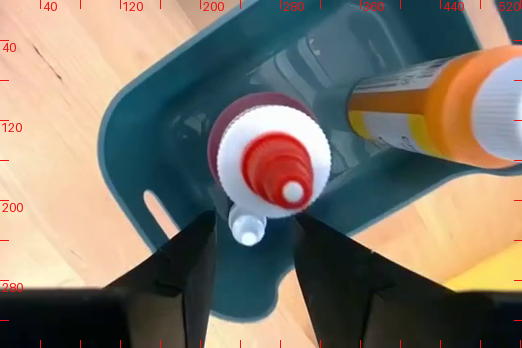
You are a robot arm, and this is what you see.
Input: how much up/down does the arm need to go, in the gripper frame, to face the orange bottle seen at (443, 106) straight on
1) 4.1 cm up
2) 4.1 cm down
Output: 1
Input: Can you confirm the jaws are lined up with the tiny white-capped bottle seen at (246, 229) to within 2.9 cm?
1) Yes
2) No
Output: 1
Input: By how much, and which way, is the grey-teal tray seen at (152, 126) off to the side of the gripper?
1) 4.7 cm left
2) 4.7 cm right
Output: 1
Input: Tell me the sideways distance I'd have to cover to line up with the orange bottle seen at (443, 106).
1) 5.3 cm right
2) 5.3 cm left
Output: 1
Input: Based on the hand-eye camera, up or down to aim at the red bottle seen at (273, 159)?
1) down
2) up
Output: 2
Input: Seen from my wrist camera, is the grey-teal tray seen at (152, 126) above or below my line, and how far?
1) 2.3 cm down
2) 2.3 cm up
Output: 2
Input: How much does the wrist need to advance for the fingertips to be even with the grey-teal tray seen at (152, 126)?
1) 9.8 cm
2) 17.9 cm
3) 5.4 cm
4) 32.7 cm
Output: 3
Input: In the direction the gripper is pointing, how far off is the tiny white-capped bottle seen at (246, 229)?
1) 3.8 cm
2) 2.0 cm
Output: 2
